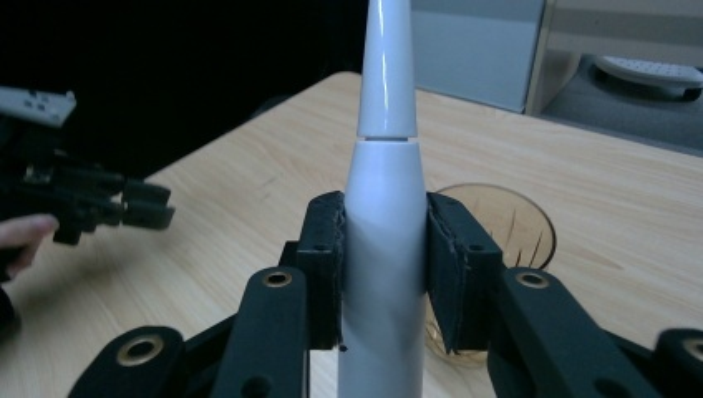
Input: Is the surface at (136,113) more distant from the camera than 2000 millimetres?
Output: No.
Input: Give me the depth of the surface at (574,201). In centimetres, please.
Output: Around 33.9 centimetres.
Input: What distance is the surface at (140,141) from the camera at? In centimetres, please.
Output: Around 121.7 centimetres.
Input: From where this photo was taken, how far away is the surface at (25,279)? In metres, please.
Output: Around 0.358 metres.
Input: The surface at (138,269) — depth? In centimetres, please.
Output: Around 34.8 centimetres.
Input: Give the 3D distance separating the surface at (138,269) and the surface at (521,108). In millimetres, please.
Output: Around 1406 millimetres.
